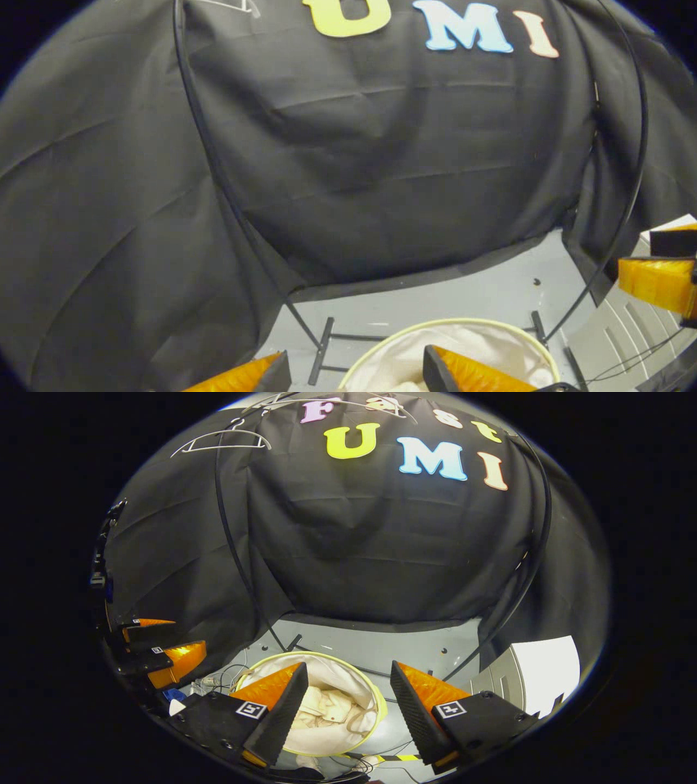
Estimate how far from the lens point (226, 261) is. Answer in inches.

33.5

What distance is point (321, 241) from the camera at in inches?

39.6

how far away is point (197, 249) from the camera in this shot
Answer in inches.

29.3

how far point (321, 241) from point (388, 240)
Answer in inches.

10.3

